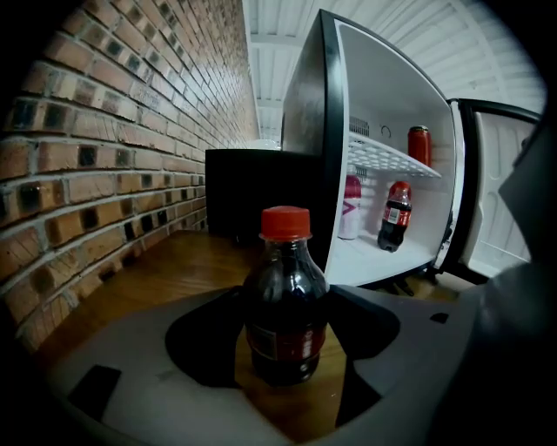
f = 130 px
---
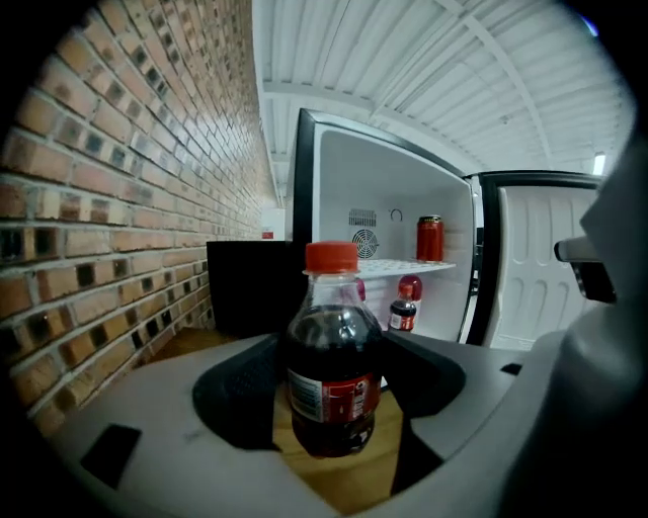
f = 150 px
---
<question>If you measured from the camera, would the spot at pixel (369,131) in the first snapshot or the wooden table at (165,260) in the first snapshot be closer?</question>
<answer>the wooden table at (165,260) in the first snapshot</answer>
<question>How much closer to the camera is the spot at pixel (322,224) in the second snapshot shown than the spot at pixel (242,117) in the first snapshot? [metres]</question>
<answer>0.86 m</answer>
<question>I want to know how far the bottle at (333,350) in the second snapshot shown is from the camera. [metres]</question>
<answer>approximately 0.08 m</answer>
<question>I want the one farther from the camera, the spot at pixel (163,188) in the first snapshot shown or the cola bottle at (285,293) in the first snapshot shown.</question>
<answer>the spot at pixel (163,188) in the first snapshot shown</answer>
